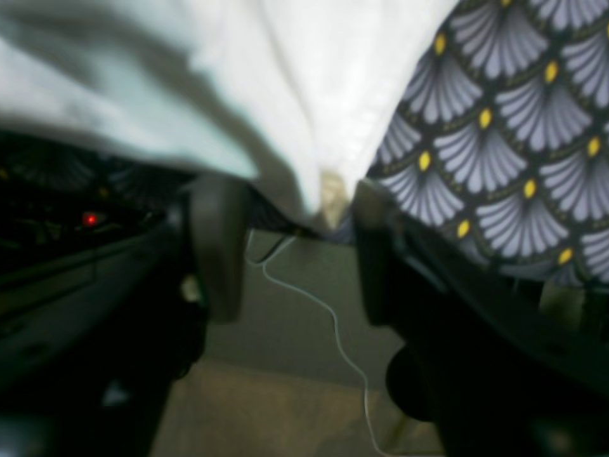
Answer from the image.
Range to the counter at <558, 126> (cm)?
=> Measured from the camera, the counter at <558, 126> is 12.6 centimetres away.
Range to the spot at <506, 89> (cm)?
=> Measured from the camera, the spot at <506, 89> is 12.5 centimetres away.
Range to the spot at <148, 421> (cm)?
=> Measured from the camera, the spot at <148, 421> is 7.6 centimetres away.
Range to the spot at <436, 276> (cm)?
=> Measured from the camera, the spot at <436, 276> is 7.4 centimetres away.
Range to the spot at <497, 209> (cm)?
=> Measured from the camera, the spot at <497, 209> is 13.0 centimetres away.
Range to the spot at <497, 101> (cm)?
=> Measured from the camera, the spot at <497, 101> is 12.6 centimetres away.
